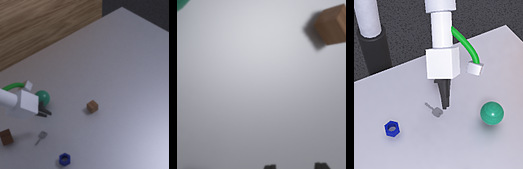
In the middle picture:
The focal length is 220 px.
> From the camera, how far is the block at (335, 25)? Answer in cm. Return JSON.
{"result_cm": 19.3}
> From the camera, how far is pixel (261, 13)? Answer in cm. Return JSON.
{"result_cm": 17.1}
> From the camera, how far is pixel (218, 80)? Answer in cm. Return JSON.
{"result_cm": 14.7}
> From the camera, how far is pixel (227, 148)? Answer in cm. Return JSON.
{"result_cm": 14.9}
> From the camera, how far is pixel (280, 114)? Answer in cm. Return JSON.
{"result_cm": 17.9}
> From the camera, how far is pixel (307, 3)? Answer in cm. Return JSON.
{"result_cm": 20.6}
